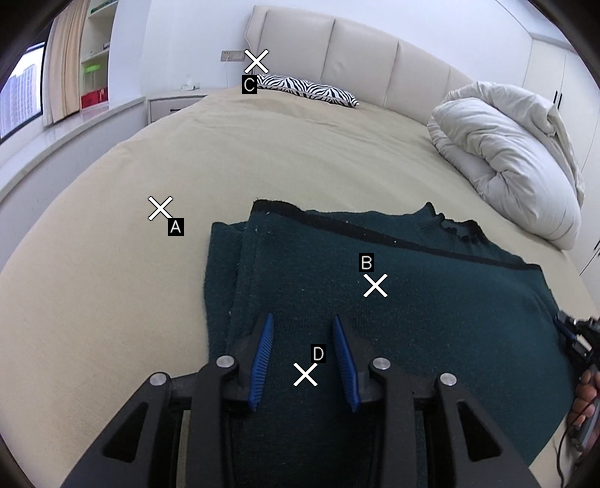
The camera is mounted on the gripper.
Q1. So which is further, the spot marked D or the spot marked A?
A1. The spot marked A is farther.

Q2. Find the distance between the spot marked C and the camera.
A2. 104.3 centimeters from the camera.

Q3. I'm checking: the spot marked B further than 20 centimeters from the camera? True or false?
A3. false

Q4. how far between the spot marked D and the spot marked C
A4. 162.3 centimeters or so.

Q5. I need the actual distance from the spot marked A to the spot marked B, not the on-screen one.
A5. Estimated: 18.8 centimeters.

